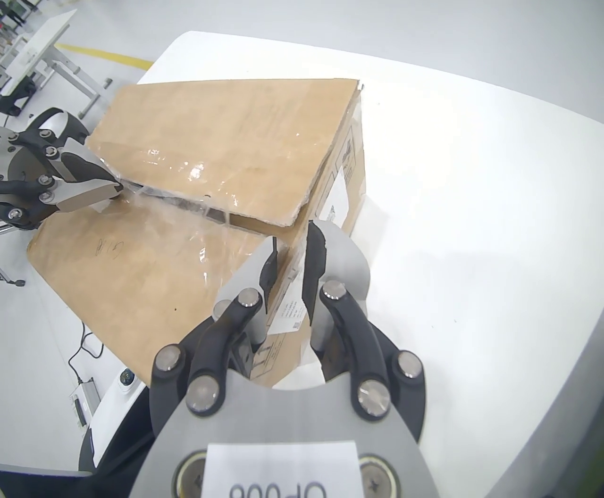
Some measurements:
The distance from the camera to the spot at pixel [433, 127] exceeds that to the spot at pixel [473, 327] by 7.1 centimeters.
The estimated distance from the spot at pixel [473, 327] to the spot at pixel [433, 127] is 25.4 centimeters.
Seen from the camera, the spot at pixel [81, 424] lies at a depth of 99.1 centimeters.
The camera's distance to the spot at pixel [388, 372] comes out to 6.6 centimeters.
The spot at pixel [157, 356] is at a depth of 7.0 centimeters.
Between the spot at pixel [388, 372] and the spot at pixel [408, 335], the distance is 20.6 centimeters.
